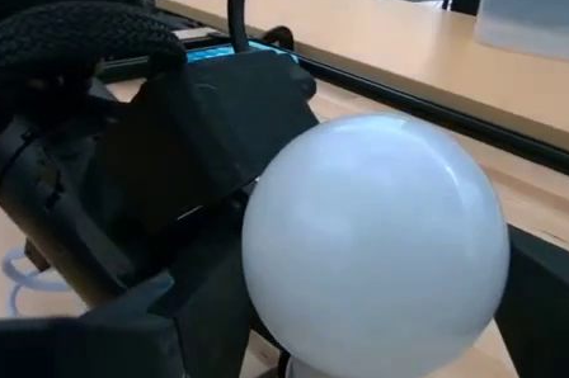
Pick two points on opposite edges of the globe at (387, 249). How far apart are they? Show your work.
Physical span ≈ 5.4 cm
Edges: (241, 249), (508, 249)
Span in pixels = 508 - 241 = 267 px
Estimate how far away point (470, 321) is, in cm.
7.7
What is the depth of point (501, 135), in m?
0.47
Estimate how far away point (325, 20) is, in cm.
91.4
